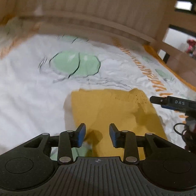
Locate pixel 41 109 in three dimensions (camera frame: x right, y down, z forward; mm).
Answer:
(-114, 23, 202)

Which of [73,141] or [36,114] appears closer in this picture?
[73,141]

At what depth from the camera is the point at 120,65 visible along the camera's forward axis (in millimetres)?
527

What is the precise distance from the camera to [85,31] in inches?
36.86

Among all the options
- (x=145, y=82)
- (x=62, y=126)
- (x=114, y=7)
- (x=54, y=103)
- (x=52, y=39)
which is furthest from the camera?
(x=114, y=7)

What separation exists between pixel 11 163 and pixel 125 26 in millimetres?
1313

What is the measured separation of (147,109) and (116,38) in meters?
1.031

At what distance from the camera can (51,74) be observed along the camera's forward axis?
31.9 centimetres

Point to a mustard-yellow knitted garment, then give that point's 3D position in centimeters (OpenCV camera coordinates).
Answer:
(114, 111), at (3.2, 2.6, 21.2)

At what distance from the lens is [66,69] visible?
372mm

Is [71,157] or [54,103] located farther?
[54,103]

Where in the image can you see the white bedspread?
[16, 93]

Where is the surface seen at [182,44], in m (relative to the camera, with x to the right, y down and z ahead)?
(1.245, -0.794, 1.158)

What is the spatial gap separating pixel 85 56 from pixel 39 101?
1.133 ft

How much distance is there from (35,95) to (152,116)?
263 millimetres

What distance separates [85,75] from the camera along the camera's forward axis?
14.54 inches

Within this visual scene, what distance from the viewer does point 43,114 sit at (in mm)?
196

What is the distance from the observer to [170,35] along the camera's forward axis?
3.243 feet

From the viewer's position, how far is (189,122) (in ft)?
0.521
